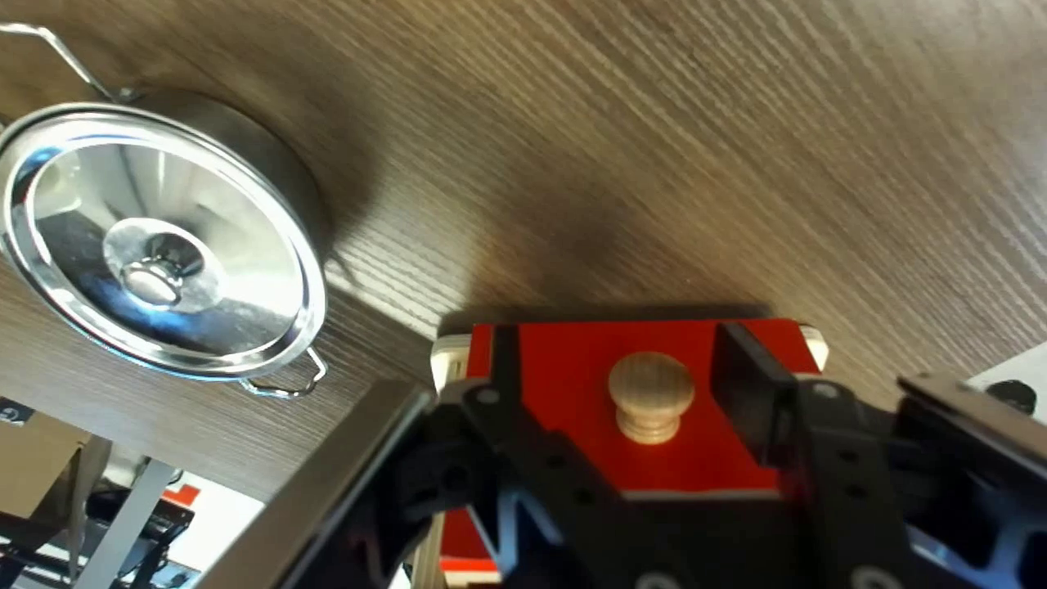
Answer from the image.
The span of the round wooden knob near <650, 388> from edge to edge is 2.4 cm.
From the look of it, the lidded metal pot near <163, 246> is 18.3 cm from the camera.
